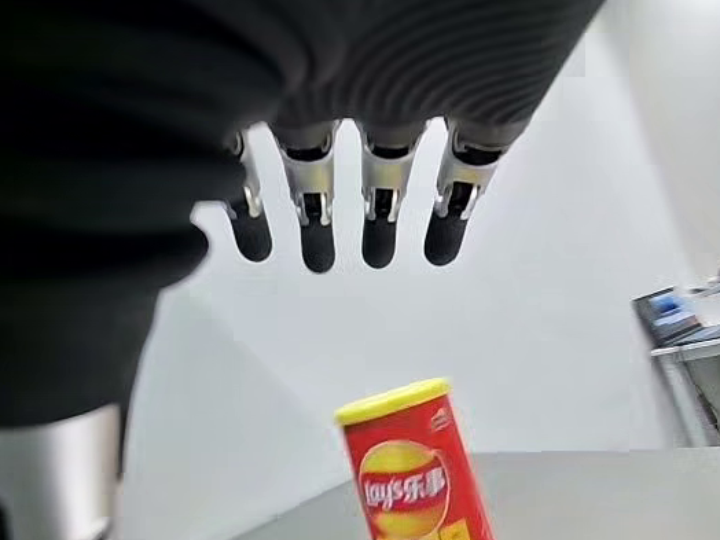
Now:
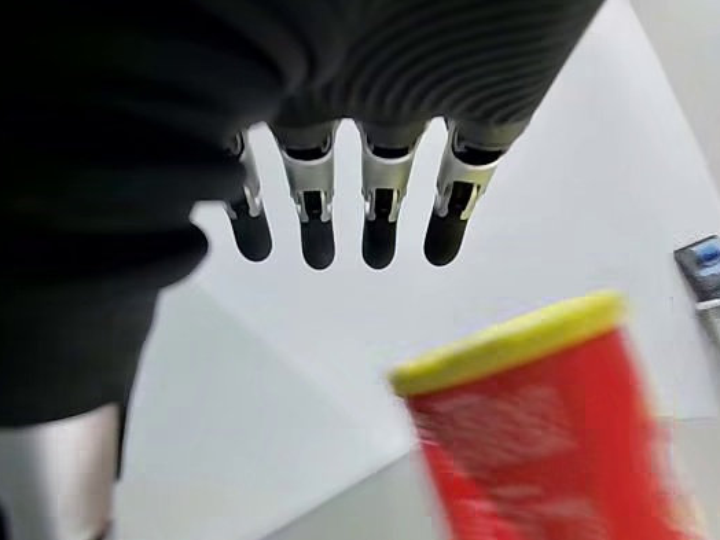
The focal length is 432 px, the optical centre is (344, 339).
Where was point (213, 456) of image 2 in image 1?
[211, 456]
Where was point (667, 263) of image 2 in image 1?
[627, 310]
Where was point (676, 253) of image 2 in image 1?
[635, 302]
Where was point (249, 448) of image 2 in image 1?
[242, 451]
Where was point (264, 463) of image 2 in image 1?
[254, 465]
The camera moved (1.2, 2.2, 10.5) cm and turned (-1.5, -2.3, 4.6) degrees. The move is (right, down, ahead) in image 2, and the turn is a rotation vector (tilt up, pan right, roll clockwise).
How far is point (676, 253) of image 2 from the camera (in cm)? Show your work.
In image 1: (635, 302)
Lens distortion: small
Corrected for the turn = (635, 302) rotated by (1.5, 2.3, -4.6) degrees = (657, 265)
Parallax in x = 657 - 676 = -19 px
Pixels from centre = 657 - 344 = 313 px
Depth = (focal length * move right - pixels from centre * move ahead) / parallax = (432 * 1.2 - 313 * 10.5) / (-19) = (518.4 - 3286.5) / (-19) = -2768.1 / (-19) = 145.7 cm
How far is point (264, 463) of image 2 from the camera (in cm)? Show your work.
In image 1: (254, 465)
Lens distortion: small
Corrected for the turn = (254, 465) rotated by (1.5, 2.3, -4.6) degrees = (282, 458)
Parallax in x = 282 - 264 = 18 px
Pixels from centre = 282 - 344 = -62 px
Depth = (focal length * move right - pixels from centre * move ahead) / parallax = (432 * 1.2 - (-62) * 10.5) / 18 = (518.4 - (-651)) / 18 = 1169.4 / 18 = 65.0 cm
